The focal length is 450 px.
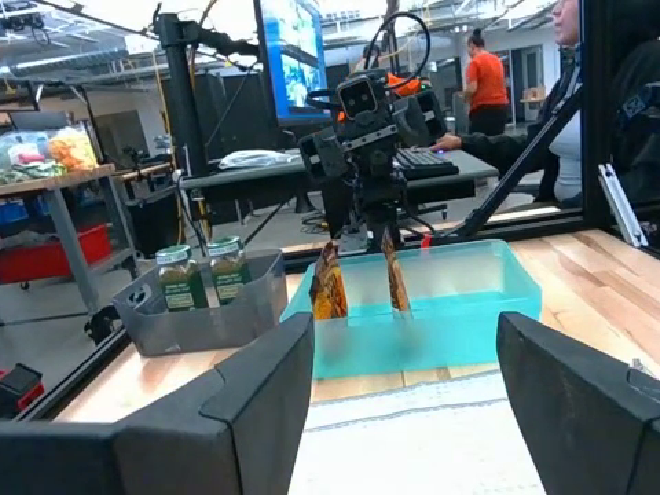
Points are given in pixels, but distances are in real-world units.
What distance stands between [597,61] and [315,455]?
26.70 inches

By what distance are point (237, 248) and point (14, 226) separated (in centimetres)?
352.9

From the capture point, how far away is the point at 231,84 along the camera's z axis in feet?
4.389

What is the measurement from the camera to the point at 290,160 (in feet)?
3.911

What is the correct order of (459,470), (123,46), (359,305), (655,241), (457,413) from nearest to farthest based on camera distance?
(459,470) < (457,413) < (359,305) < (655,241) < (123,46)

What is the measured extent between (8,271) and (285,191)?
2.716m

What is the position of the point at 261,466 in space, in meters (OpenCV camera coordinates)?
(-0.011, 0.035, 0.071)

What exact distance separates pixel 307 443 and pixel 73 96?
569.5 centimetres

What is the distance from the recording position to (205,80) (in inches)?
52.24

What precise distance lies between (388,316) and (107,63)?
18.590 ft

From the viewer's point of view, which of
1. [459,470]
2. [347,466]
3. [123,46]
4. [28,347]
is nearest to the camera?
[459,470]

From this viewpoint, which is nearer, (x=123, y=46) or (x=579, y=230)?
(x=579, y=230)

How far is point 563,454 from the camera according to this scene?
7.4 cm

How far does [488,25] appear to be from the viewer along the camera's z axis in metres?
4.290

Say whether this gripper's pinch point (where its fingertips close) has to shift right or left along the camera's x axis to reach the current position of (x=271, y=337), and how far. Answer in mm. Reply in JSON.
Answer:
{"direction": "left", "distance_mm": 31}

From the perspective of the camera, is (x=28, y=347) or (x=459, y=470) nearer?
(x=459, y=470)

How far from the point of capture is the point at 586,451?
6.7 centimetres

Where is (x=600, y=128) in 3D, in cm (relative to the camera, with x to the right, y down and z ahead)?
(42.8, -18.8, 66.9)

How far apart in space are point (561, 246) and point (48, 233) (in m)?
3.316

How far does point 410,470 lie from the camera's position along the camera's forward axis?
30.8 cm

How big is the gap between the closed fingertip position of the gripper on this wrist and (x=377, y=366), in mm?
342

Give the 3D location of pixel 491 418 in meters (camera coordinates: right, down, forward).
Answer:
(0.128, 0.135, 0.340)

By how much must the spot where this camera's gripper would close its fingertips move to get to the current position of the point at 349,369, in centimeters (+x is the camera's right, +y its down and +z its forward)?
(0.1, 10.1, 33.3)

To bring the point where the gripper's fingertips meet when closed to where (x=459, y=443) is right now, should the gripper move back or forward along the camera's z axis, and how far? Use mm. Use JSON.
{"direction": "forward", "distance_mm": 214}

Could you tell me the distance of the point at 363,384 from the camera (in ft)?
1.402

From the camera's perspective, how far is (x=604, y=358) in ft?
0.244

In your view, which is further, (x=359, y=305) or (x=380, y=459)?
(x=359, y=305)
